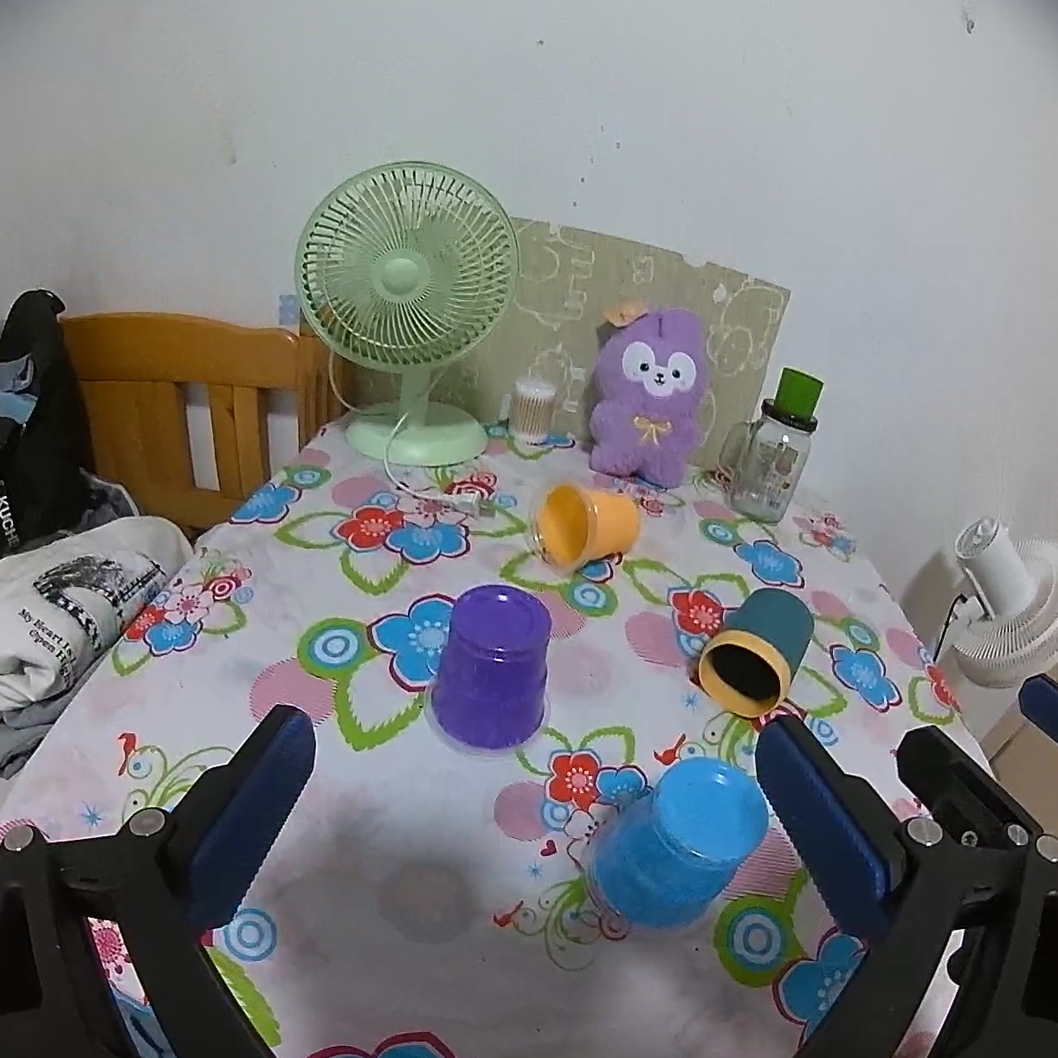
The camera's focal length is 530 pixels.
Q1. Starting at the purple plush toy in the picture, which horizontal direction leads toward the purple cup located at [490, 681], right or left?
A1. left

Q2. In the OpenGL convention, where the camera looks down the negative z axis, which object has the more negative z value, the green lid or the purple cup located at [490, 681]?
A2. the green lid

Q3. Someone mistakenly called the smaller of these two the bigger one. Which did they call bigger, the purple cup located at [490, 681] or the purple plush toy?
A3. the purple cup

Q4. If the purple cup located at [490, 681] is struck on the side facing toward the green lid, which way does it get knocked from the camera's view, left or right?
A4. left

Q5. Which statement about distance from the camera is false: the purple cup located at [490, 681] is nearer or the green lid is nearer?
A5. the green lid is nearer

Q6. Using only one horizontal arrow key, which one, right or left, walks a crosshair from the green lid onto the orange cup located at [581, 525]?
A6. left

